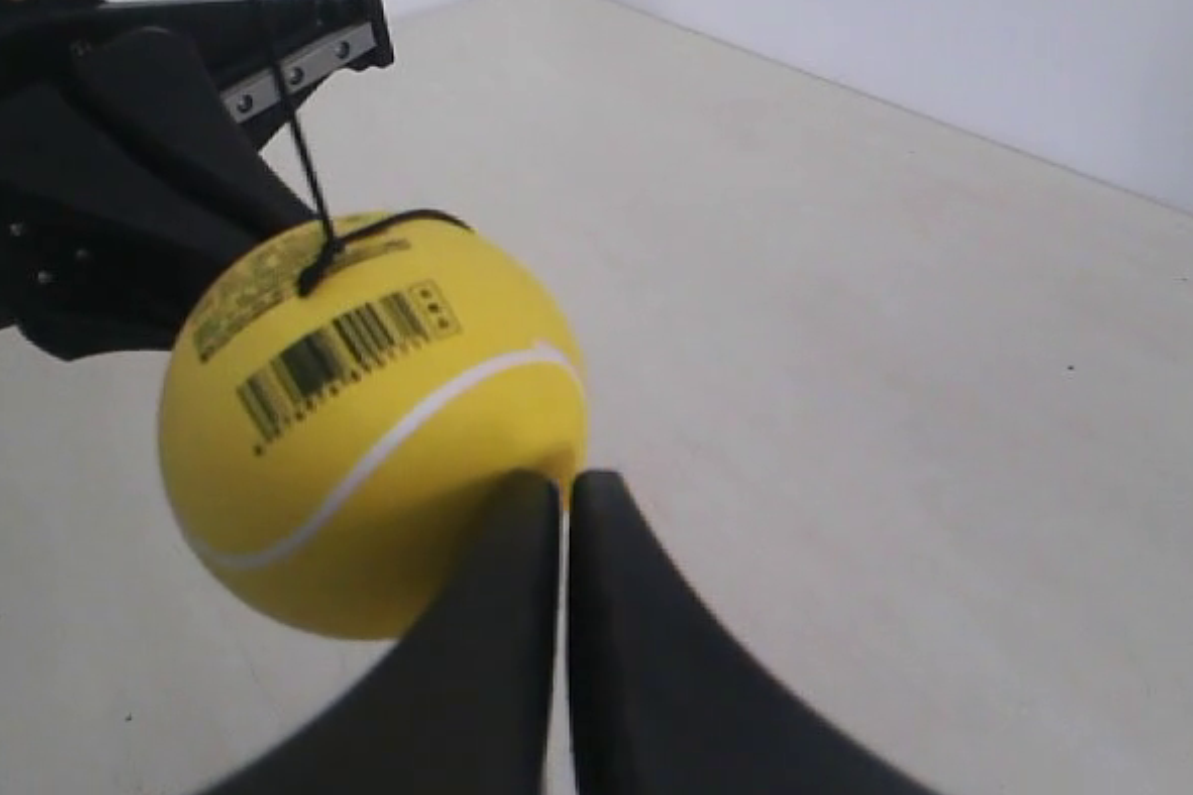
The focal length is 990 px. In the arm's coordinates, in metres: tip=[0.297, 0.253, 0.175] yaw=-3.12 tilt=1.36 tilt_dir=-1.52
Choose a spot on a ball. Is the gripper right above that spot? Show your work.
Ball: at (364, 418)
Going straight down, the gripper lands at: (568, 541)
Error right in the picture ≈ -0.017 m
Error up in the picture ≈ -0.006 m, after correcting for the viewing angle (in raw pixels, the point is above the landing spot)
Picture right, in the arm's axes = (cos(yaw), sin(yaw)) = (cos(-3.12), sin(-3.12)) = (-1.000, -0.022)
Picture up, in the arm's axes = (-sin(yaw), cos(yaw)) = (0.022, -1.000)
Move = error right × picture right + error up × picture up = -0.017 × (-1.000, -0.022) + (-0.006) × (0.022, -1.000) = (0.017, 0.006) m
New position = tip + move = (0.297, 0.253) + (0.017, 0.006) = (0.314, 0.259) m
Length of the move = √(0.017² + 0.006²) = 0.018 m
Lined up (within 0.02 m)? 0.018 < 0.02, so yes
